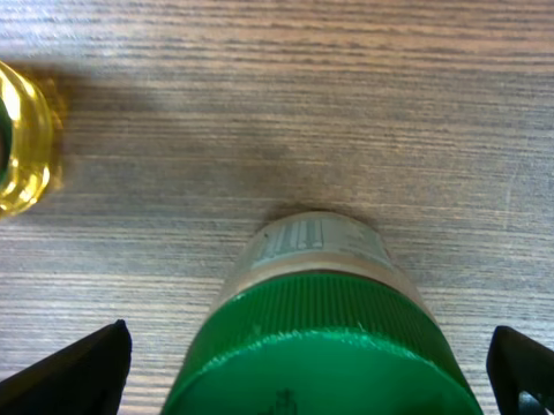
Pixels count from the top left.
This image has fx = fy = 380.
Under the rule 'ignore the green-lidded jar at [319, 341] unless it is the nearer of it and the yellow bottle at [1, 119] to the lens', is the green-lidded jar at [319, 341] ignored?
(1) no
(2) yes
1

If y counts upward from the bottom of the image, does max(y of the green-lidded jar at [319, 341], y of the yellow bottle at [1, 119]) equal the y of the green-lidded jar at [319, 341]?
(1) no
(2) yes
1

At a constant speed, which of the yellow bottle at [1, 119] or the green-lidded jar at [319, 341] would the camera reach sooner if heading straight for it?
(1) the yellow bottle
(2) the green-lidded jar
2

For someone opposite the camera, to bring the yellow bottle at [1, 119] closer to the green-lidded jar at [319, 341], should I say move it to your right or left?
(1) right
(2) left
2

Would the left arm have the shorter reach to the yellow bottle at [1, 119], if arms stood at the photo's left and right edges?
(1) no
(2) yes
2

